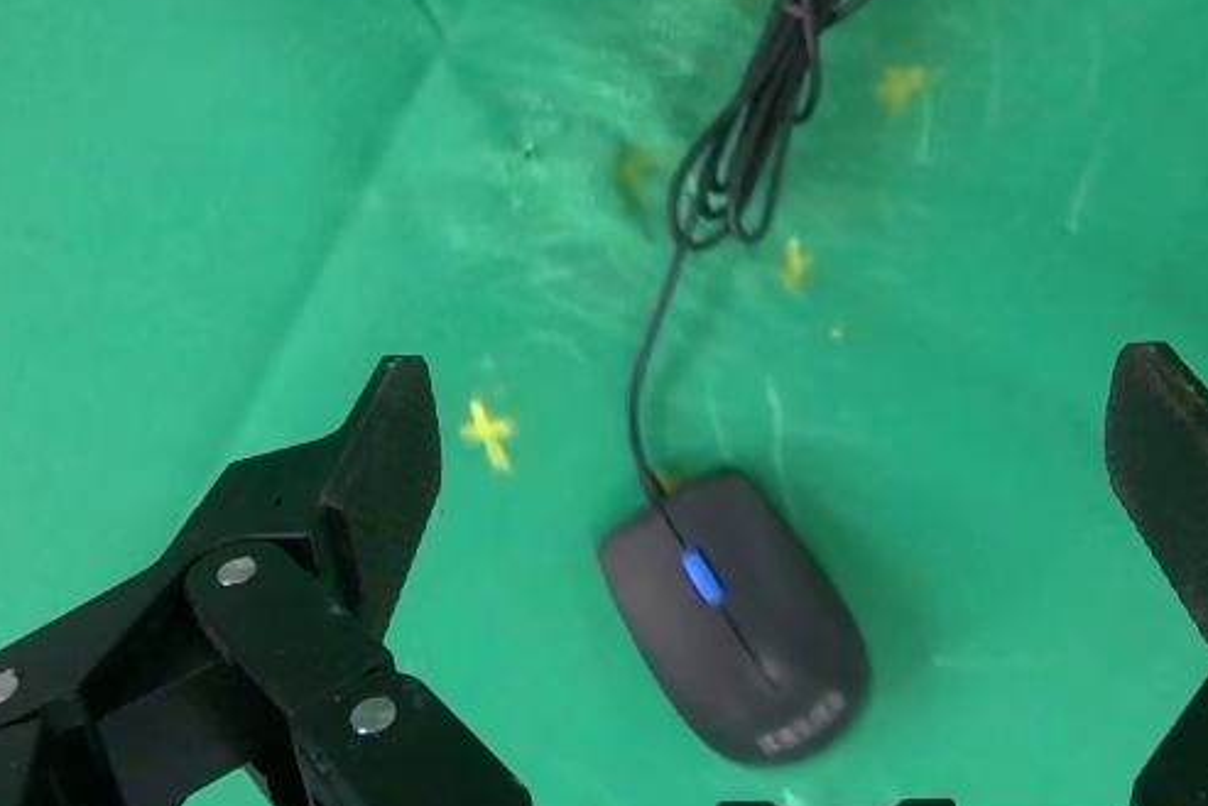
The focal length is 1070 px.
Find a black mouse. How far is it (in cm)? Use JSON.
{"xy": [728, 596], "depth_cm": 32.2}
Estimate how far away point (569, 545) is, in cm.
32.8
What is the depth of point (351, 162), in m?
0.28
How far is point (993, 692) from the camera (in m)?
0.39
